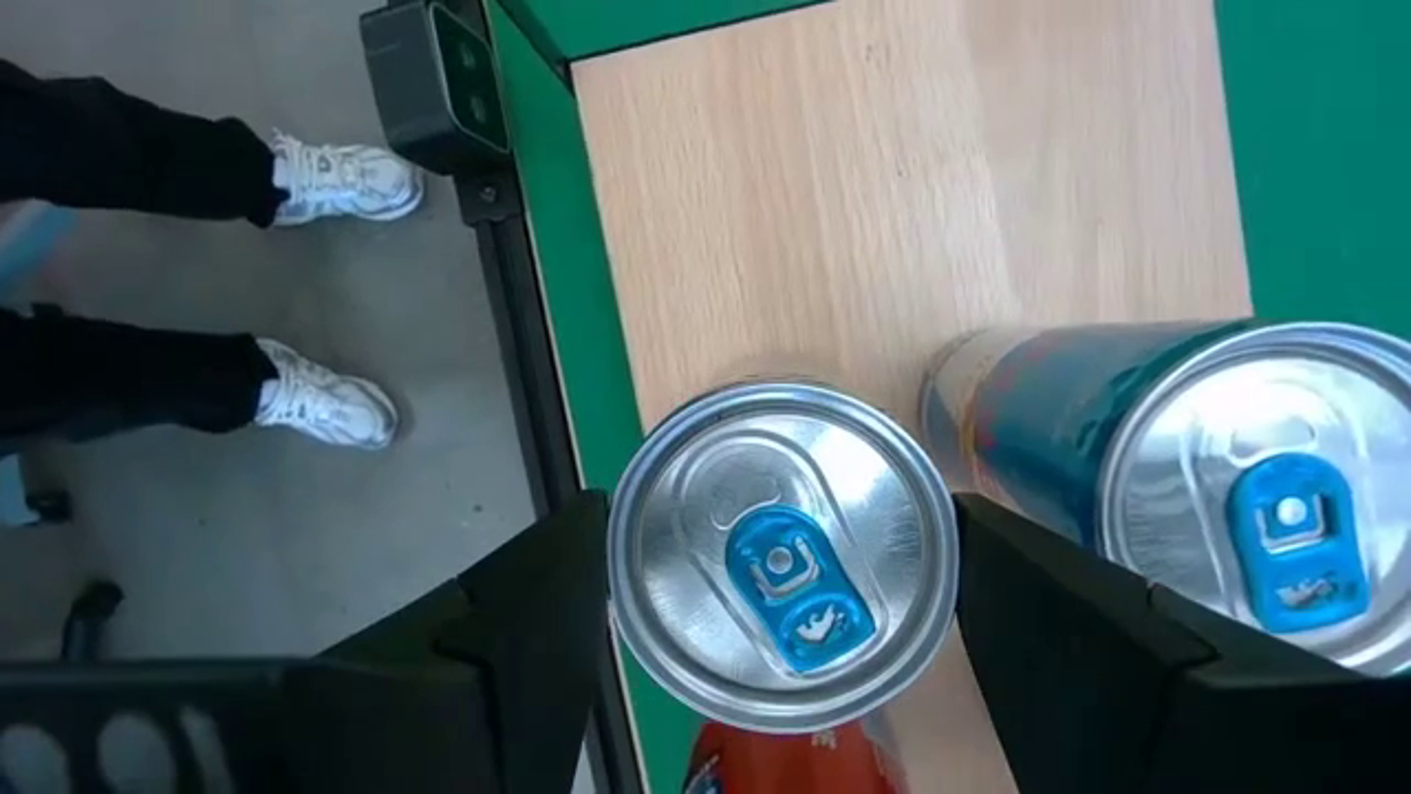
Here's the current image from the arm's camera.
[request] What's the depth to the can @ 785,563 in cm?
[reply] 8.8 cm
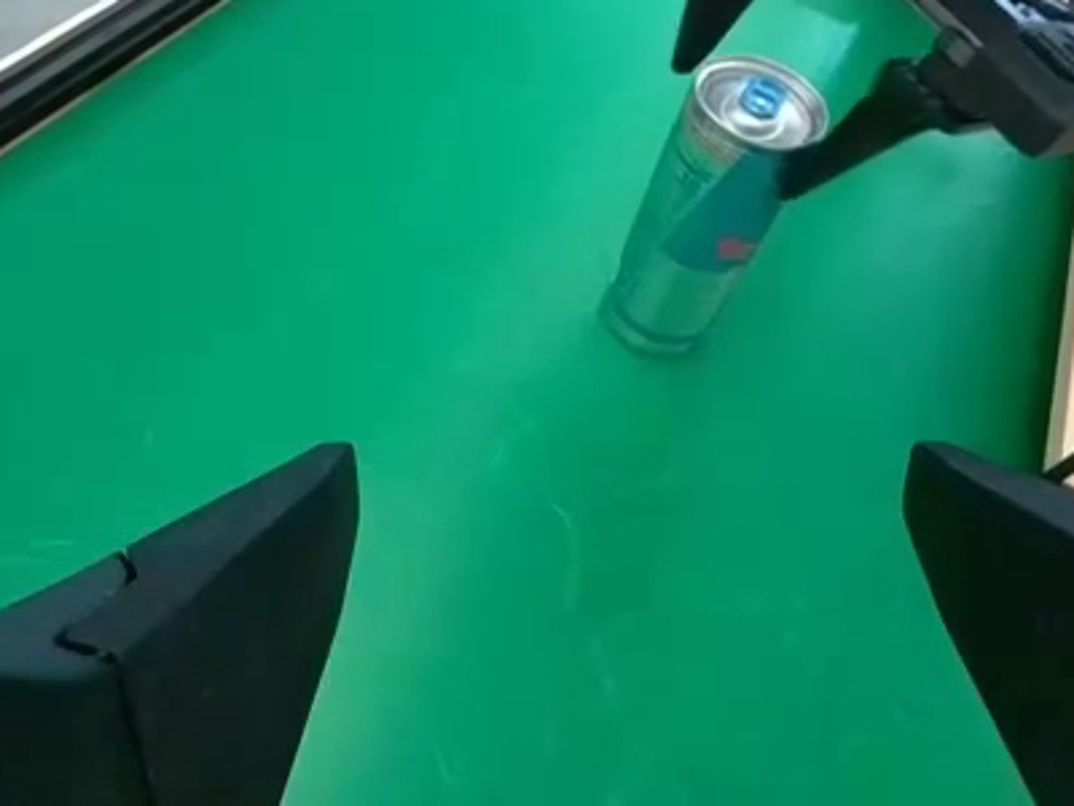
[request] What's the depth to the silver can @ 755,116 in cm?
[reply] 31.4 cm
